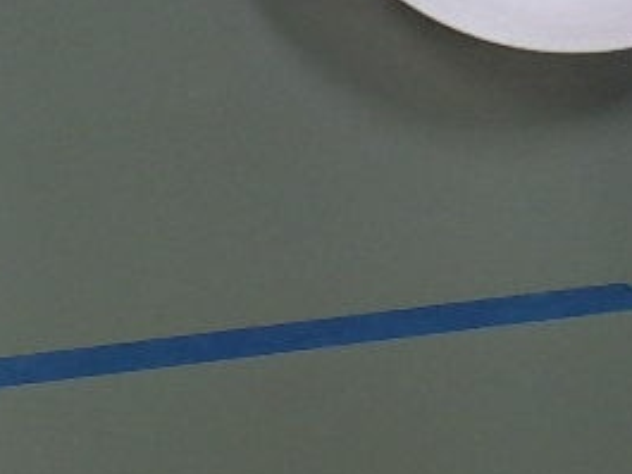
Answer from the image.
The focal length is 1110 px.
Q1. the camera and pixel [471, 360] less than 29 centimetres apart? Yes or no?
A1. No.

Q2. Distance of pixel [609, 346] from camera < 70 centimetres? Yes or no?
A2. Yes.

Q3. What's the 3D distance pixel [609, 346] to pixel [471, 360] (cm)?
A3. ~4.9 centimetres.

Q4. Using depth, how far is pixel [552, 201] from pixel [234, 1] (cm)?
A4. ~13.1 centimetres.

Q5. What depth does the camera see pixel [234, 1] at (cm)?
A5. ~39.5 centimetres.

Q6. Now find how far pixel [96, 301] is from pixel [263, 308]. Answer in cm.
A6. ~5.7 centimetres.

